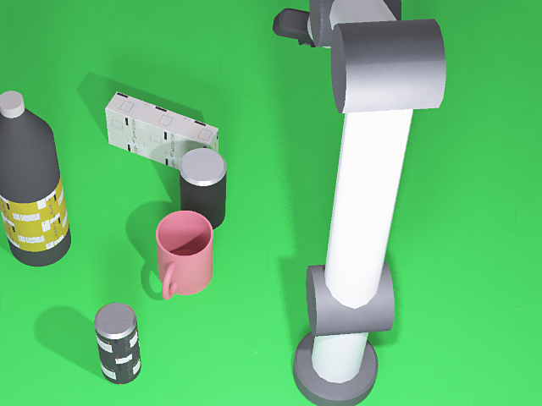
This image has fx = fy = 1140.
Can you estimate how wide the mug actually is? 0.07 m
need width of the can at x=204, y=184 0.06 m
Please, the length of the mug? 0.12 m
